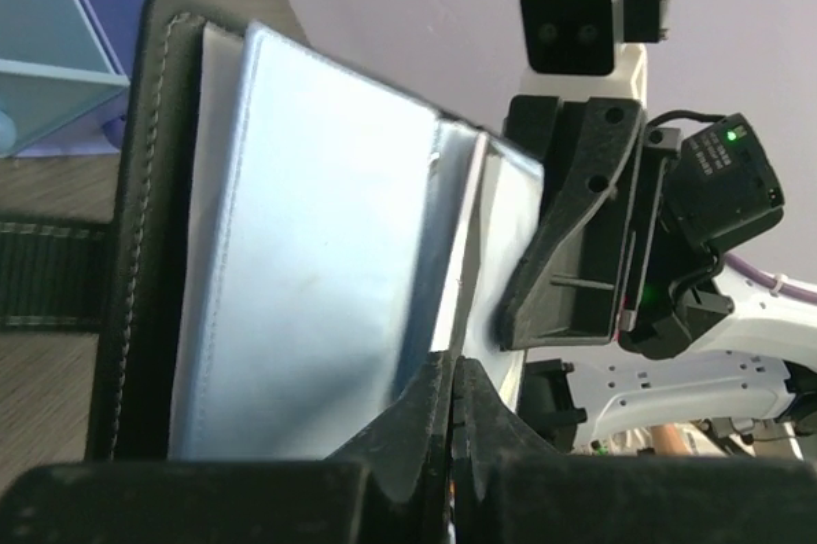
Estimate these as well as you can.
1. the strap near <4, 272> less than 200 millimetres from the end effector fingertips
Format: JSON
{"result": true}
